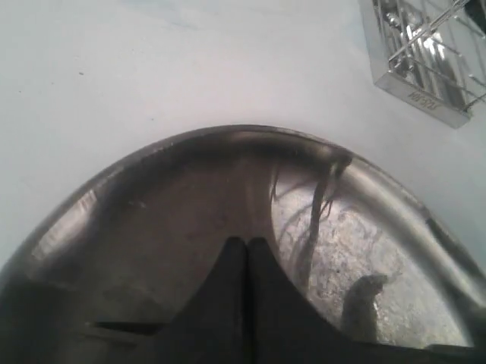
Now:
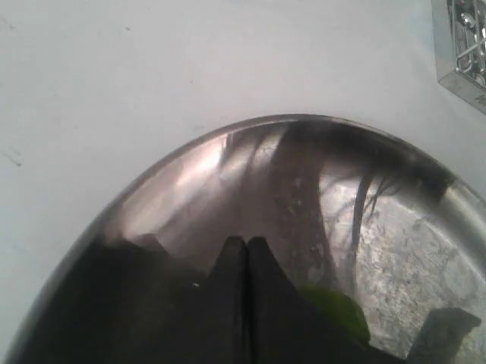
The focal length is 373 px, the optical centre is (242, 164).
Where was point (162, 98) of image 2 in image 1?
[126, 140]
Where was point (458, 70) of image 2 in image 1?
[390, 72]
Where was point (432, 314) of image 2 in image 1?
moved
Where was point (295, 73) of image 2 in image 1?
[247, 95]
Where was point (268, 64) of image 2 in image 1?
[221, 89]
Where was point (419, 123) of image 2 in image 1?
[363, 126]
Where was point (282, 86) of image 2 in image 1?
[238, 109]
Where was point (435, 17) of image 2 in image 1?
[365, 20]
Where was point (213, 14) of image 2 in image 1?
[163, 46]
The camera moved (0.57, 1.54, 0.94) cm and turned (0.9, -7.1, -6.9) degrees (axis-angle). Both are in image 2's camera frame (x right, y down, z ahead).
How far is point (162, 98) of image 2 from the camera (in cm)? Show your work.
Match in image 1: (126, 140)
Lens distortion: small
Without the rotation = (126, 140) rotated by (-0.9, 7.1, 6.9) degrees = (178, 136)
Parallax in y = 136 - 98 = 38 px
Pixels from centre = 136 - 164 = -28 px
Depth = (focal length * move down - pixels from centre * move ahead) / parallax = (373 * 1.54 - (-28) * 0.94) / 38 = (574.42 - (-26.32)) / 38 = 600.74 / 38 = 15.8 cm
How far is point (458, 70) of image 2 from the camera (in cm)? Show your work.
Match in image 1: (390, 72)
Lens distortion: small
Without the rotation = (390, 72) rotated by (-0.9, 7.1, 6.9) degrees = (456, 95)
Parallax in y = 95 - 70 = 25 px
Pixels from centre = 95 - 164 = -69 px
Depth = (focal length * move down - pixels from centre * move ahead) / parallax = (373 * 1.54 - (-69) * 0.94) / 25 = (574.42 - (-64.86)) / 25 = 639.28 / 25 = 25.6 cm
